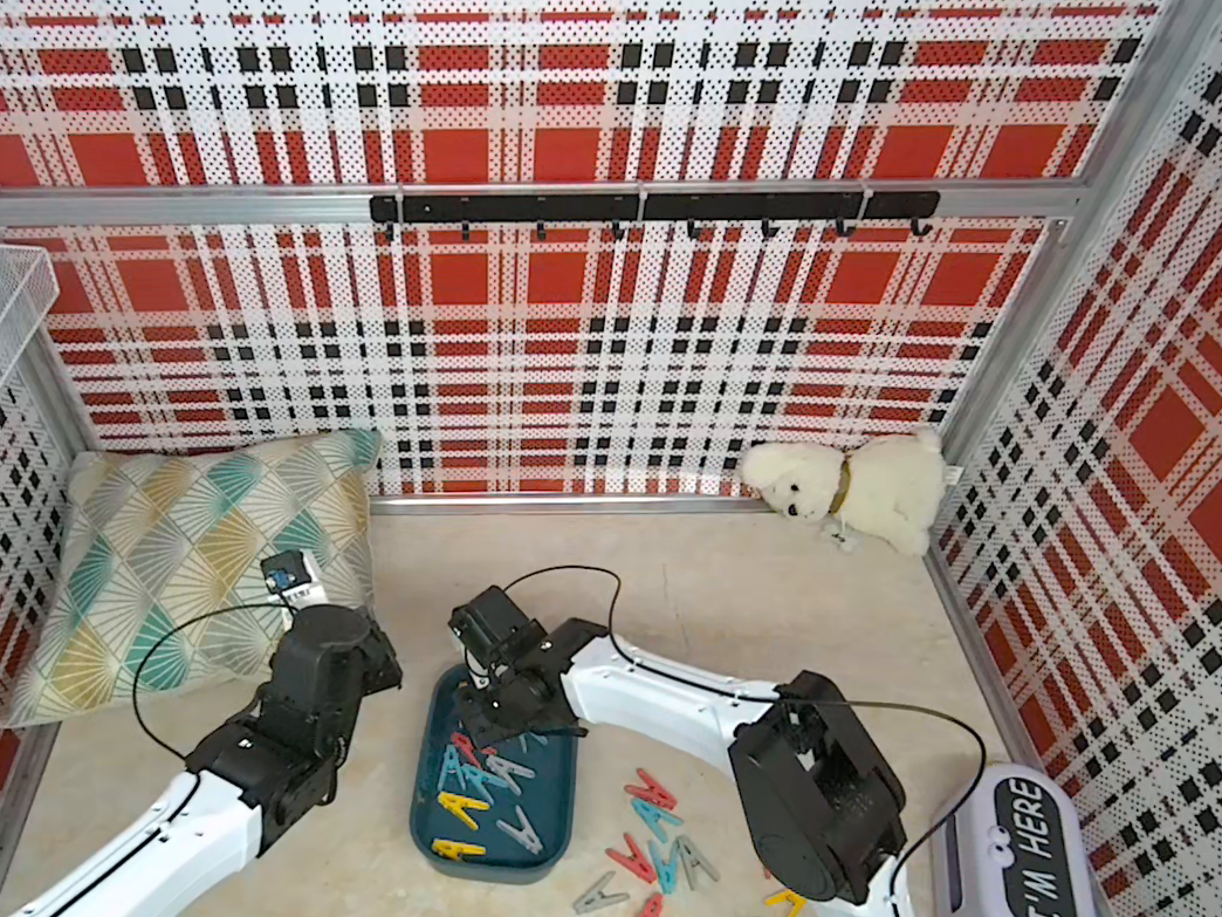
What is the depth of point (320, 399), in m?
1.163
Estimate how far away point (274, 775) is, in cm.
58.4
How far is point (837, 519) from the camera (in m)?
1.192
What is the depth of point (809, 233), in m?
0.971
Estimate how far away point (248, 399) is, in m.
1.160
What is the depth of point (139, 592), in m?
0.939
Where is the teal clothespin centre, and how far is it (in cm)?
(654, 819), 93.0 cm
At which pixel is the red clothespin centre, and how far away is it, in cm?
(652, 789), 95.3 cm
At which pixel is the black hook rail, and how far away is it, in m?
(613, 210), 0.910 m
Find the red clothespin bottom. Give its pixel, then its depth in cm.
(653, 911), 86.5 cm
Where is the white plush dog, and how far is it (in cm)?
(891, 493), 115.9 cm
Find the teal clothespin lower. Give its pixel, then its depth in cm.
(668, 873), 89.3 cm
